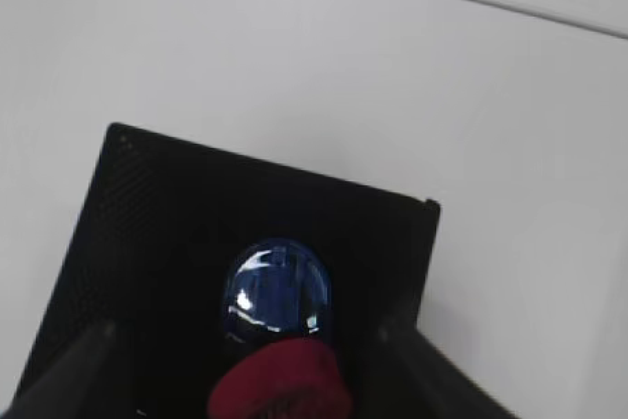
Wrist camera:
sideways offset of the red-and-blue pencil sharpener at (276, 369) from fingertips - 6 millimeters to the right
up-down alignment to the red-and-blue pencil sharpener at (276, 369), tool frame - 2 millimeters down
